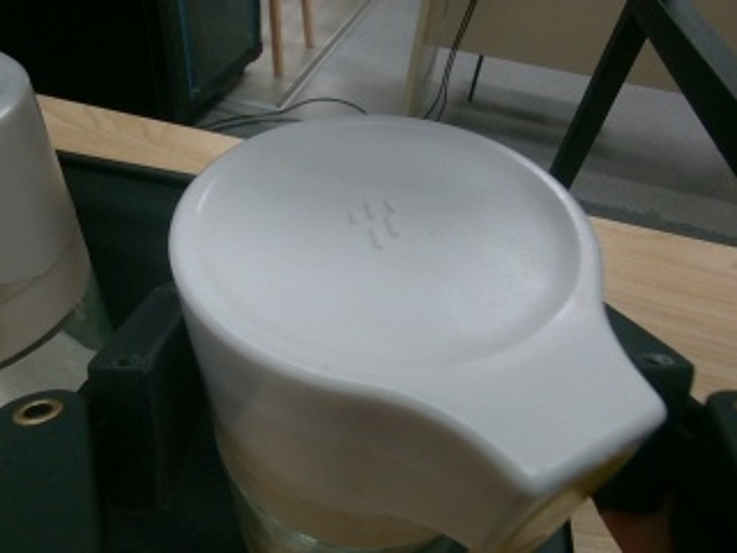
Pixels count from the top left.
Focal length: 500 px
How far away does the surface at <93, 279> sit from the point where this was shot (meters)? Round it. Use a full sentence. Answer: The surface at <93, 279> has a depth from the camera of 0.12 meters.
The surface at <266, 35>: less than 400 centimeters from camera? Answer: Yes
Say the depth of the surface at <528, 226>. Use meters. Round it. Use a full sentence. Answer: In camera coordinates, the surface at <528, 226> has a depth of 0.07 meters.
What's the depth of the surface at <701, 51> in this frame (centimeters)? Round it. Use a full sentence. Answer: In this image, the depth of the surface at <701, 51> is roughly 14 centimeters.
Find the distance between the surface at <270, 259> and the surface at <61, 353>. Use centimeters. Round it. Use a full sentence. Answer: The straight-line distance between the surface at <270, 259> and the surface at <61, 353> is 9 centimeters.
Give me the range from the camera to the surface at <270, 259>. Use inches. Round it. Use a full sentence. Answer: The distance from the camera to the surface at <270, 259> is 2 inches.
